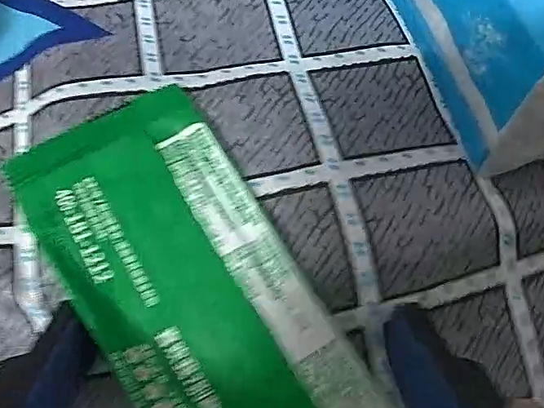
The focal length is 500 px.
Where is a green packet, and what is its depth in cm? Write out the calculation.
Location: (200, 332)
Edge pixels: (122, 388), (306, 280)
Apparent size = √((306 - 122)² + (388 - 280)²) = 213 px
Actual size ≈ 5.0 cm
Depth = focal length × actual size / apparent size = 500 × 5.0 / 213 = 11.7 cm
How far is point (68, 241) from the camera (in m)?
0.12
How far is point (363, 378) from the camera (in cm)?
11.0
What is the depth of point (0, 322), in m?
0.11
